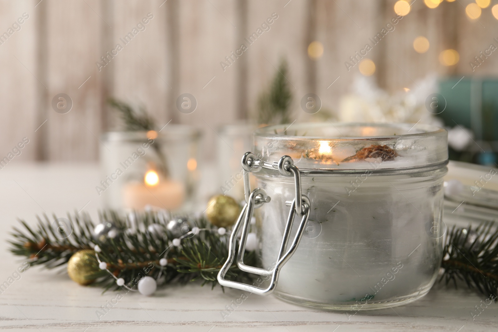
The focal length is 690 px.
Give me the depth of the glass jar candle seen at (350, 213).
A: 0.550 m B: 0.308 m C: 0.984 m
B
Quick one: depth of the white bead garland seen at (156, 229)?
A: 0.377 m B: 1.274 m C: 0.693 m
A
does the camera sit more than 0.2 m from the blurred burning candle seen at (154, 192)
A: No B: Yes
B
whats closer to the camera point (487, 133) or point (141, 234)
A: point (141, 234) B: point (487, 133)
A
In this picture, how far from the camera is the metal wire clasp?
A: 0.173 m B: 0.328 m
B
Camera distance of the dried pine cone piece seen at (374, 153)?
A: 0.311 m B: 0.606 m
A
